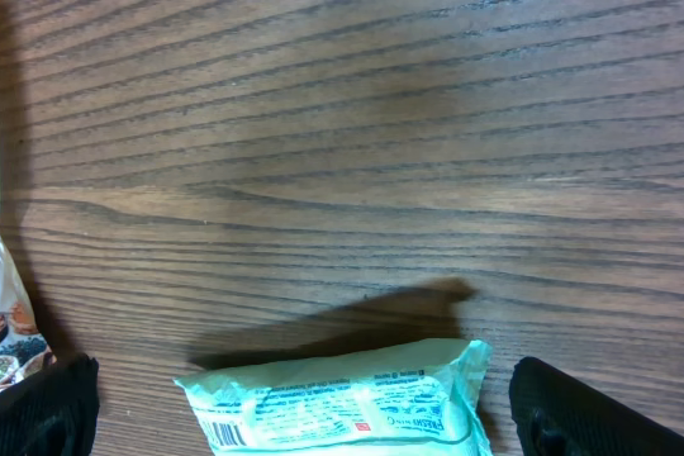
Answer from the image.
**Question:** Suppose the image were accidentally flipped horizontally. Would the barcode then show up to the right or left of the green packet located at (381, 403)?
**Answer:** Right

**Question:** Suppose the barcode and the green packet located at (381, 403) swapped positions. From the camera's view, which side of the barcode would the green packet located at (381, 403) sit on, left or right?
**Answer:** Left

